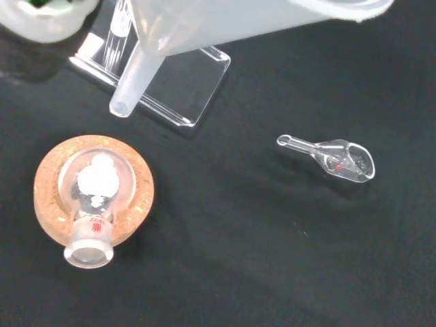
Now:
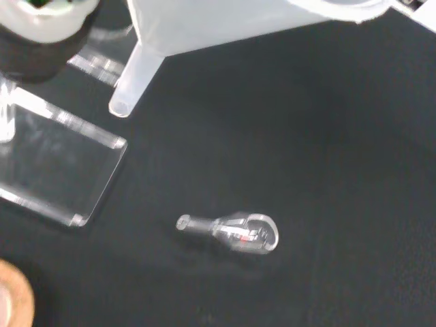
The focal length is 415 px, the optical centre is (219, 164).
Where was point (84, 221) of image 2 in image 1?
[191, 124]
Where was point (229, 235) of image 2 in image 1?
[327, 159]
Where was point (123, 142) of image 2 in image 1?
[226, 57]
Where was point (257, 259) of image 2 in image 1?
[351, 188]
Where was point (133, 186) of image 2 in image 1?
[235, 100]
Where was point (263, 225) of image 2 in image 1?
[361, 155]
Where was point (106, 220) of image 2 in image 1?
[211, 127]
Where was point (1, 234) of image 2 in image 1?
[118, 124]
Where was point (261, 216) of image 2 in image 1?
[359, 147]
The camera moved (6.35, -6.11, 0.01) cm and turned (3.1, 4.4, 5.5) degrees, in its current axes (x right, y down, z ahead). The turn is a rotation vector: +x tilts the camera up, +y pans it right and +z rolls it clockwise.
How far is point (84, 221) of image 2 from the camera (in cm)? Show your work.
In image 1: (191, 124)
Lens distortion: small
Corrected for the turn = (191, 124) rotated by (-3.1, -4.4, -5.5) degrees = (156, 151)
Disparity in x = 156 − 84 = 72 px
Pixels from centre = 156 − 219 = -63 px
Depth = (focal length × move right − pixels from centre × move ahead) / disparity = (415 × 6.35 − (-63) × 0.01) / 72 = (2635.25 − (-0.63)) / 72 = 2635.88 / 72 = 36.6 cm
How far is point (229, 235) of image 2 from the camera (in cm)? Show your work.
In image 1: (327, 159)
Lens distortion: small
Corrected for the turn = (327, 159) rotated by (-3.1, -4.4, -5.5) degrees = (294, 173)
Disparity in x = 294 − 229 = 65 px
Pixels from centre = 294 − 219 = 75 px
Depth = (focal length × move right − pixels from centre × move ahead) / disparity = (415 × 6.35 − 75 × 0.01) / 65 = (2635.25 − 0.75) / 65 = 2634.5 / 65 = 40.5 cm
